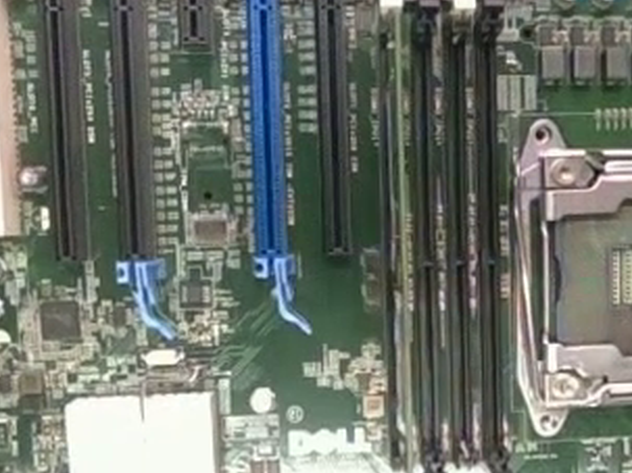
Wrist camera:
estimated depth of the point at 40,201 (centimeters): 26.6
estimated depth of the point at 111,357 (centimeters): 26.7
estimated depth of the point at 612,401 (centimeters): 25.7
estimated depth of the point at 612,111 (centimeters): 26.1
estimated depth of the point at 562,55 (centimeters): 25.6
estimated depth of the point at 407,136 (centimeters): 26.3
